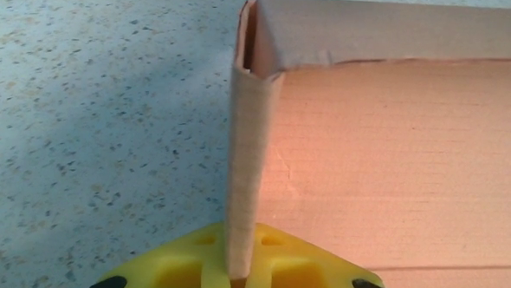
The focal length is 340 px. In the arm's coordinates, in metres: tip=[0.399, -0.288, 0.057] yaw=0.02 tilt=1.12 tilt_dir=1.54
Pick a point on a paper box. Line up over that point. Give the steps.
Paper box: pixel (247, 153)
Where the gripper would land: (238, 242)
Offset right in the picture: about -0.004 m
Offset up in the picture: about -0.001 m
Picture right, in the arm's axes = (cos(yaw), sin(yaw)) = (cos(0.02), sin(0.02)) = (1.000, 0.020)
Picture up, in the arm's axes = (-sin(yaw), cos(yaw)) = (-0.020, 1.000)
Move = offset right * picture right + offset up * picture up = -0.004 * (1.000, 0.020) + (-0.001) * (-0.020, 1.000) = (-0.004, -0.001) m
Target = tip + move = (0.399, -0.288) + (-0.004, -0.001) = (0.395, -0.289) m
Length of the move = sqrt((-0.004)^2 + (-0.001)^2) = 0.004 m
Lined up already (within 0.02 m)? 0.004 < 0.02, so yes
